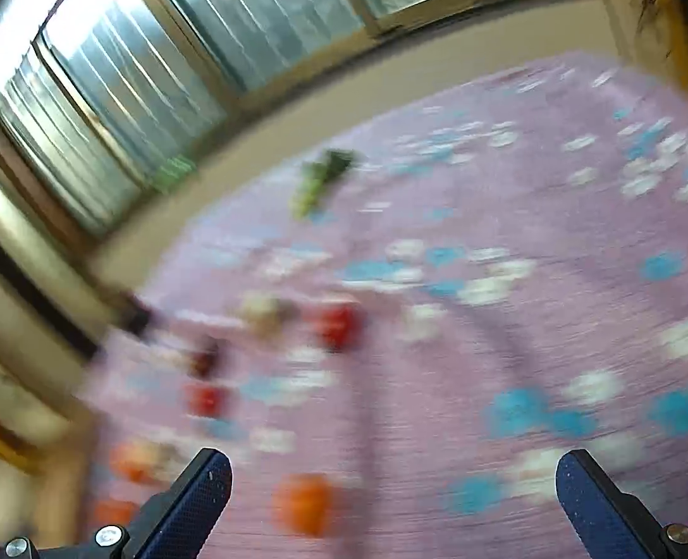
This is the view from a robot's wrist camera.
I want to know how far point (296,544) is from the camera. Give it in cm. No need to be exact. -> 17 centimeters
Does point (78,272) fall at a range of less than 400 centimeters from the camera? Yes or no? -> yes
How far away does point (444,30) sit from the point where this was shot, in cm? No need to be exact. -> 105 centimeters
Okay, point (425,454) versus point (593,487): which one's closer to the camera? -> point (593,487)
depth check: point (577,357) beyond point (233,509)? Yes or no? -> no
